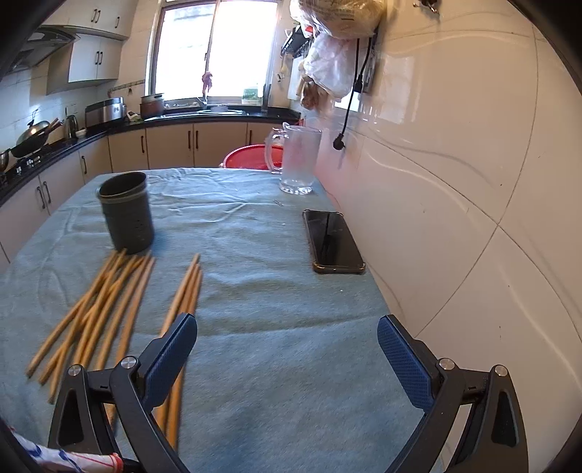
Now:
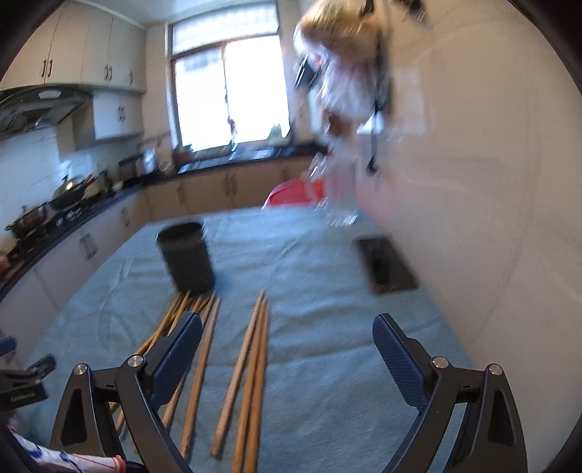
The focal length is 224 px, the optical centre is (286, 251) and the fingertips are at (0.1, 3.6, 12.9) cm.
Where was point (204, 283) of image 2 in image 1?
[141, 240]
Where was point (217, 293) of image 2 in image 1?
[153, 253]
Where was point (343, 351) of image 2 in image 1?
[273, 330]
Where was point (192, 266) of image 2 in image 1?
[130, 221]
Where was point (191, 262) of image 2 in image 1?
[130, 217]
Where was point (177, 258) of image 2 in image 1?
[117, 211]
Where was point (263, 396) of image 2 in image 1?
[186, 370]
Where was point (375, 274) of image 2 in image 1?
[320, 251]
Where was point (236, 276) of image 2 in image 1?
[175, 235]
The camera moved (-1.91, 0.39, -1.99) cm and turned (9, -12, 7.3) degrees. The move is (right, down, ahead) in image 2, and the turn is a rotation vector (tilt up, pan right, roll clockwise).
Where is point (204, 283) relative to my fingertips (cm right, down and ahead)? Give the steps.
Match in image 1: (141, 240)
Lens distortion: too large to triangulate
Depth by eye: about 33.7 cm
Right of the camera: about -13.2 cm
Down from the camera: about 5.1 cm
Offset = (right, down, depth) - fingertips = (-13.2, 5.1, 33.7) - (0.1, 3.6, 12.9) = (-13.3, 1.5, 20.8) cm
Would the fingertips close on that exact spot? no
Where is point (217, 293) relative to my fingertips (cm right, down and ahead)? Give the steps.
Match in image 1: (153, 253)
Lens distortion: too large to triangulate
Depth by eye: about 33.8 cm
Right of the camera: about -11.0 cm
Down from the camera: about 6.7 cm
Offset = (right, down, depth) - fingertips = (-11.0, 6.7, 33.8) - (0.1, 3.6, 12.9) = (-11.1, 3.1, 20.9) cm
Would the fingertips close on that exact spot? no
